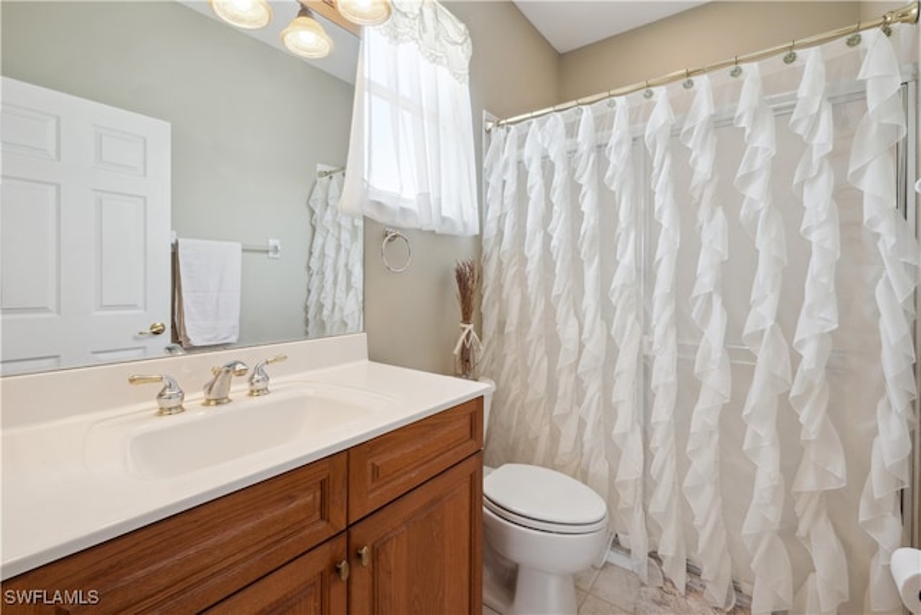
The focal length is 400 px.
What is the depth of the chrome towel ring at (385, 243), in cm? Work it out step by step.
Endpoints: (396, 230), (396, 273)
Actual size ~ 16.6 cm
Size in pixels = 273 - 230 = 43 px
Depth = focal length * actual size / size in pixels = 400 * 16.6 / 43 = 154.4 cm
